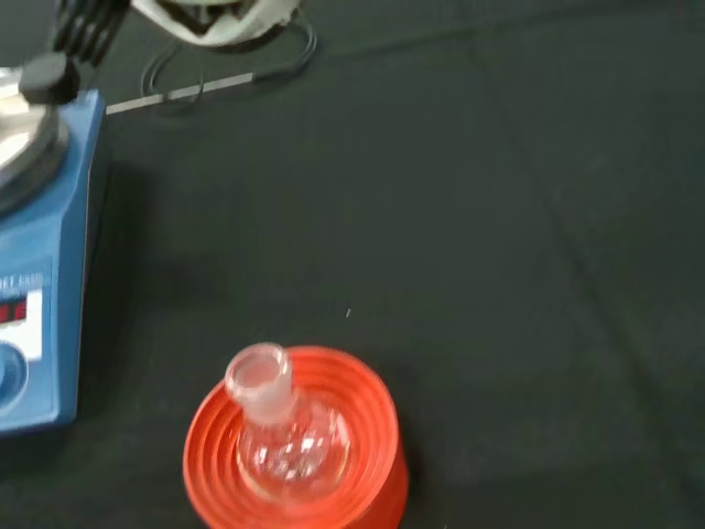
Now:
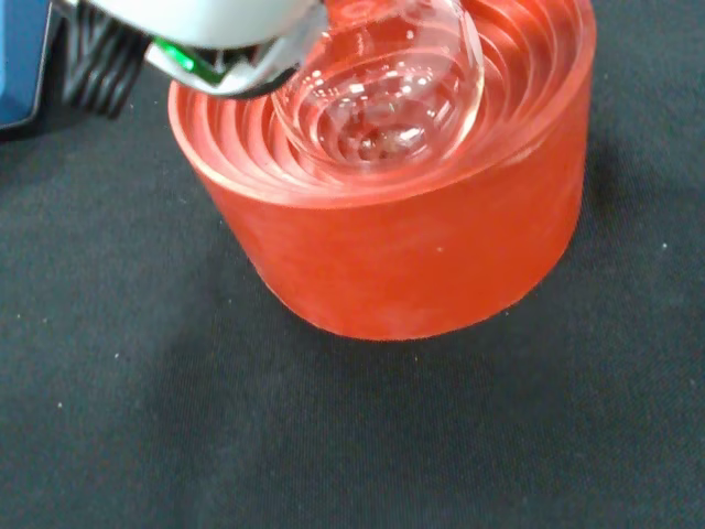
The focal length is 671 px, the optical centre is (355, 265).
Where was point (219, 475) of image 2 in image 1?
out of view
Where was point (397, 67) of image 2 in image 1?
[301, 449]
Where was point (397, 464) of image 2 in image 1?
out of view
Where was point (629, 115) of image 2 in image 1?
[433, 435]
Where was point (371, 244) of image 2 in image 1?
out of view
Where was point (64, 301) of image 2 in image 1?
out of view
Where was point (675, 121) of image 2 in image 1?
[456, 441]
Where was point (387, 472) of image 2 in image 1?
out of view
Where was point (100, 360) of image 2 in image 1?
out of view
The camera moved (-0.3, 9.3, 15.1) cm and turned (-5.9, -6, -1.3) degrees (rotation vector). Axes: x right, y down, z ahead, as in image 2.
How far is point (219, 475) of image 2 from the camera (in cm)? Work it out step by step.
Match in image 1: out of view, so can't triangulate
Depth ~ 15.0 cm
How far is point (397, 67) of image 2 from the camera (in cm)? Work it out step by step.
Match in image 1: (301, 449)
Lens distortion: small
With the camera's turn undone = (301, 449) rotated by (5.9, 6, 1.3) degrees = (369, 376)
Shift in y = 376 - 67 = 309 px
Pixels from centre = 376 - 265 = 111 px
Depth = (focal length * move down - pixels from centre * move ahead) / shift = (671 * 9.3 - 111 * 15.1) / 309 = (6240.3 - 1676.1) / 309 = 4564.2 / 309 = 14.8 cm
